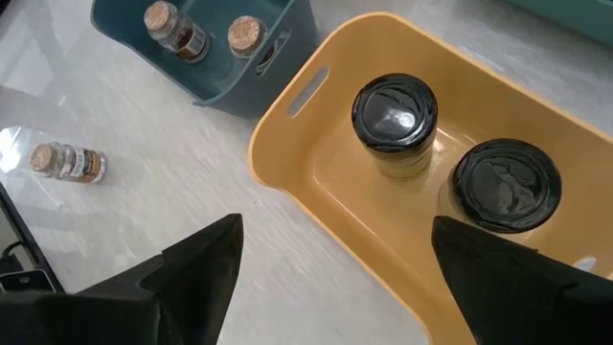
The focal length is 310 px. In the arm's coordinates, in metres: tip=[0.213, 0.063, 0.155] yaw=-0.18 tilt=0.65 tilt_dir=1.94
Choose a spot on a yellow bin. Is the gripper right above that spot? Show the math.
Yellow bin: pixel (316, 164)
Where the gripper would land: (392, 229)
Offset right in the picture ~ -0.062 m
Offset up in the picture ~ 0.057 m
Picture right, in the arm's axes = (cos(yaw), sin(yaw)) = (cos(-0.18), sin(-0.18)) = (0.984, -0.179)
Picture up, in the arm's axes = (-sin(yaw), cos(yaw)) = (0.179, 0.984)
Move = offset right * picture right + offset up * picture up = -0.062 * (0.984, -0.179) + 0.057 * (0.179, 0.984) = (-0.051, 0.067) m
Goal = tip + move = (0.213, 0.063) + (-0.051, 0.067) = (0.162, 0.130) m
Distance to move = sqrt((-0.051)**2 + 0.067**2) = 0.084 m
Lined up (within 0.02 m)? 0.084 >= 0.02, so no
